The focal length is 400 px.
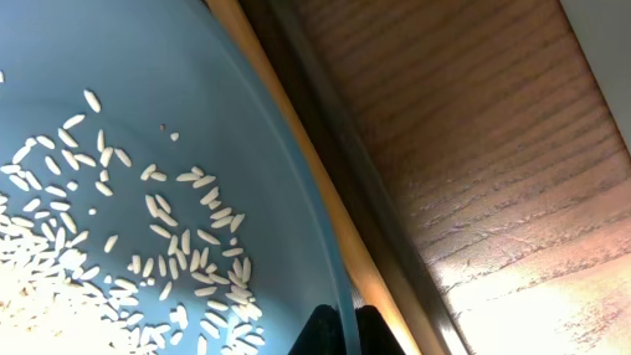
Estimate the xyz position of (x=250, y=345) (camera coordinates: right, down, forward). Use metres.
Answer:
(-0.018, 0.047, 0.113)

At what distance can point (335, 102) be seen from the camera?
11.0 centimetres

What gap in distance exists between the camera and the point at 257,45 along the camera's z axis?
4.22 inches

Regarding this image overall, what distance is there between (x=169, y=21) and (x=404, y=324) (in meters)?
0.103

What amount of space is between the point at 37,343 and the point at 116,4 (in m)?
0.098

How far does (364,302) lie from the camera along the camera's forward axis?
0.110 m

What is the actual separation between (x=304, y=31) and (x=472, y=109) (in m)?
0.049

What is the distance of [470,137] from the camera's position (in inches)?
4.22

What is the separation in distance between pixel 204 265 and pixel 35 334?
2.20 inches

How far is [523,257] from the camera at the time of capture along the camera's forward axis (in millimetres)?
110

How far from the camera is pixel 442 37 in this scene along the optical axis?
104 millimetres

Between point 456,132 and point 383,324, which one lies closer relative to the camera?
point 383,324

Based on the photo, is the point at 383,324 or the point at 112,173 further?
the point at 112,173

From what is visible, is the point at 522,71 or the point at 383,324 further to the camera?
the point at 522,71

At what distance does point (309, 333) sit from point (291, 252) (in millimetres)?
32

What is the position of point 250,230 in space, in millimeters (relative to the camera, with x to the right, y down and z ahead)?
(-17, 14, 109)

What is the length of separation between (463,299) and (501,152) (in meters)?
0.044

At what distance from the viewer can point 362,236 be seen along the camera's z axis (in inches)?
4.51

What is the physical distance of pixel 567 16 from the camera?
0.100 metres

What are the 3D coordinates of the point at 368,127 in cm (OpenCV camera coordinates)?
(1.5, -1.4, 11.0)

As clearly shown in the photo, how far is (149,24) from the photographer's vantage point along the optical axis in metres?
0.102
